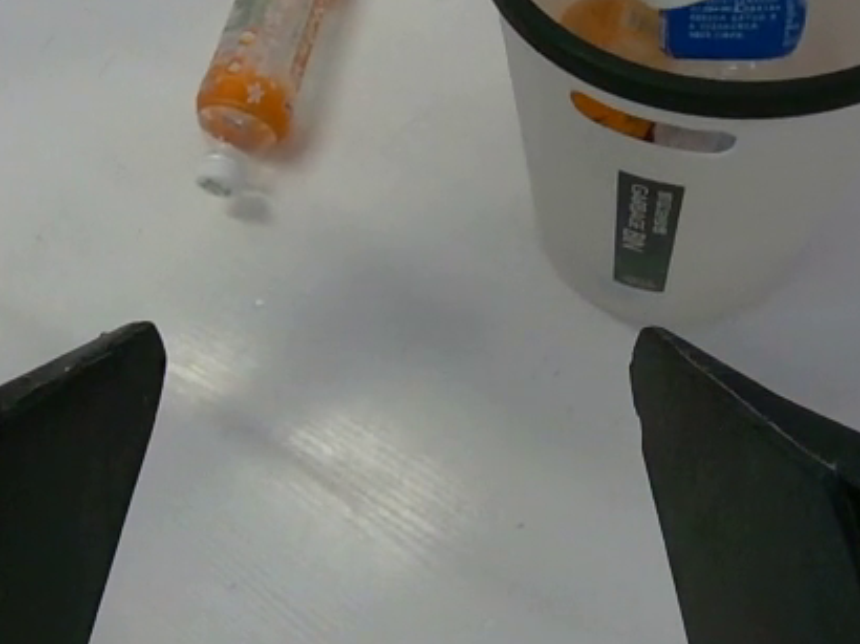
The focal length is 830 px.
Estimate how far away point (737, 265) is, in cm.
39.9
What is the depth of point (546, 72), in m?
0.304
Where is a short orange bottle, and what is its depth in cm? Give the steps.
Location: (254, 76)
Opposite edges: (221, 43), (305, 70)
Span in pixels = sqrt((305 - 221)^2 + (70 - 43)^2) = 88 px
Actual span ≈ 5.9 cm
Depth = focal length * actual span / span in pixels = 830 * 5.9 / 88 = 55.6 cm
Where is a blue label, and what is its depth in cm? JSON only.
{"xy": [754, 19], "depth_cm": 35.3}
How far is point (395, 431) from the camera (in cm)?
47.9
